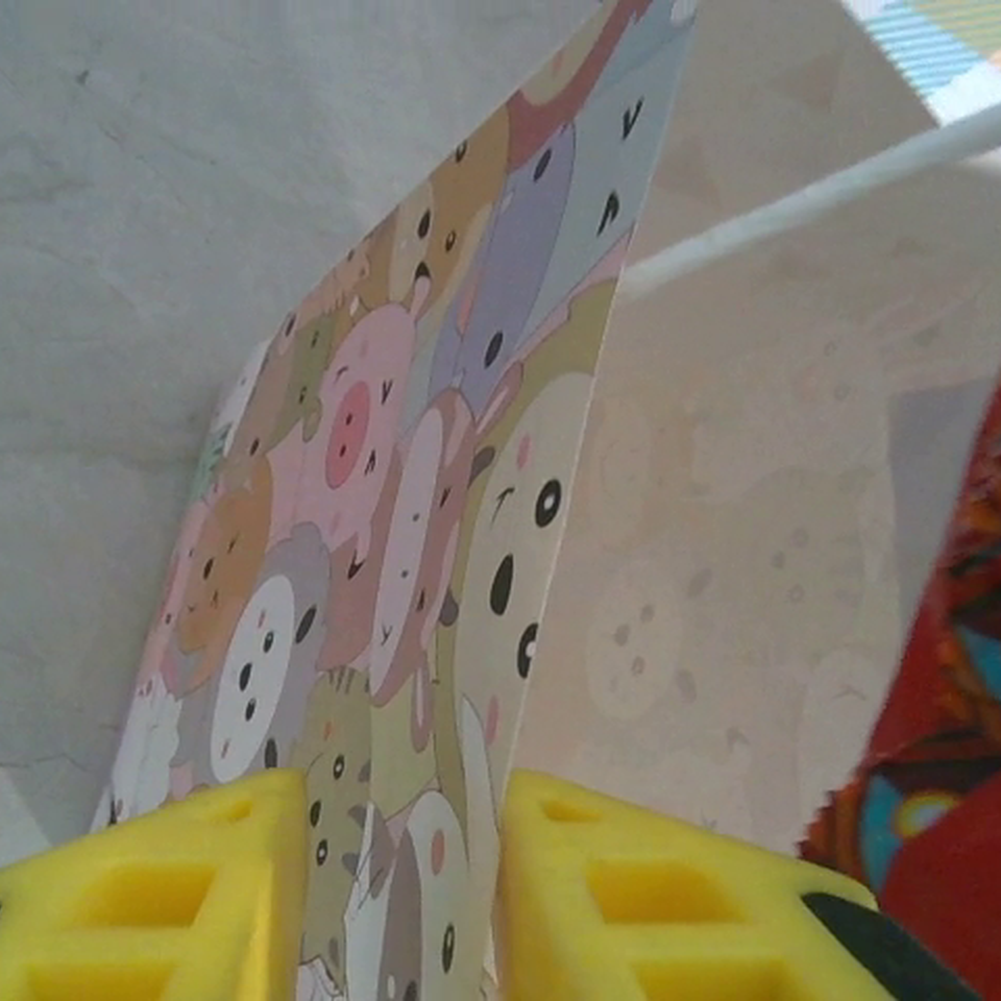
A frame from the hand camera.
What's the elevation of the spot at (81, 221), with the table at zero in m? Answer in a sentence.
The spot at (81, 221) is 0.000 m above the table.

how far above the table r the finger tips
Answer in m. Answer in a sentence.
To bring its tips level with the table, the hand must descend 0.251 m.

